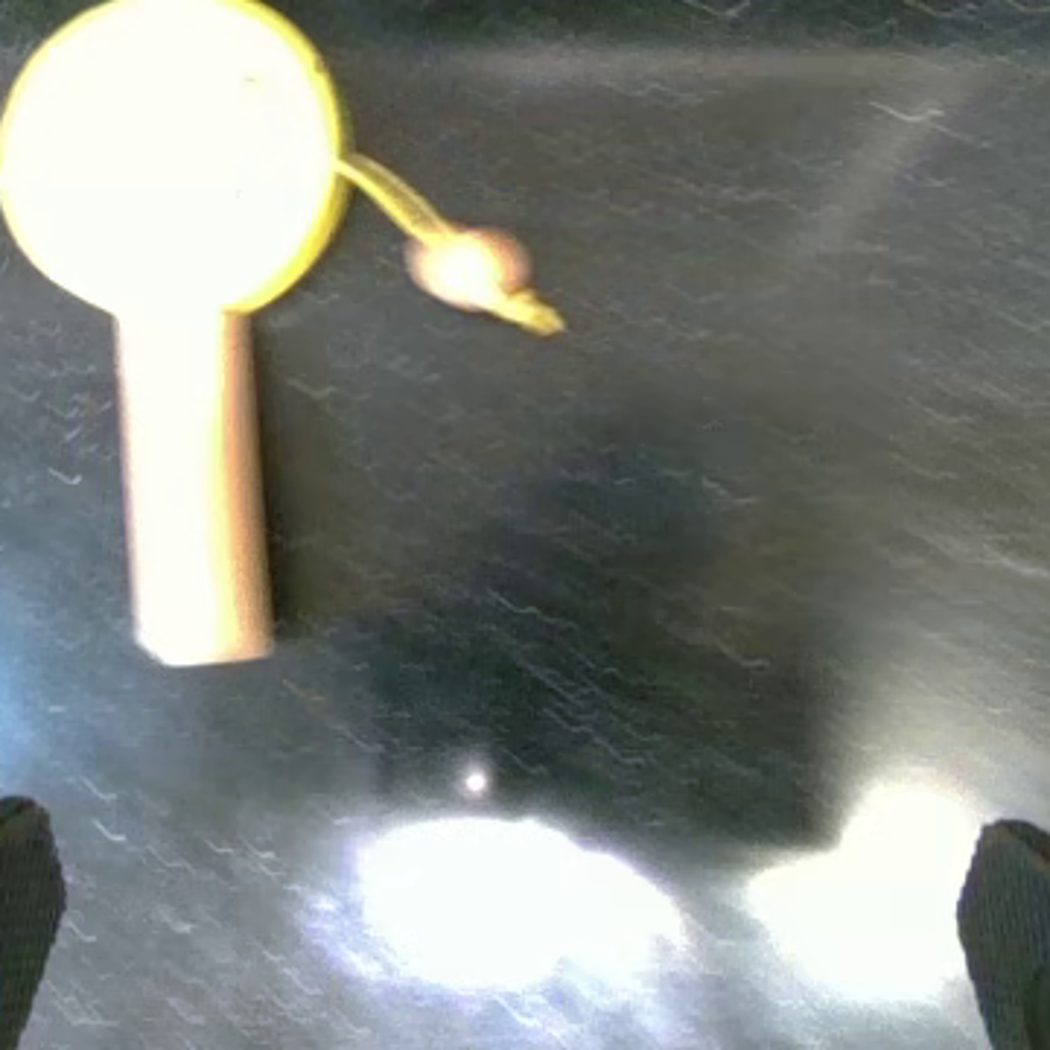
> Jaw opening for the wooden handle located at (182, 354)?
about 2.1 cm
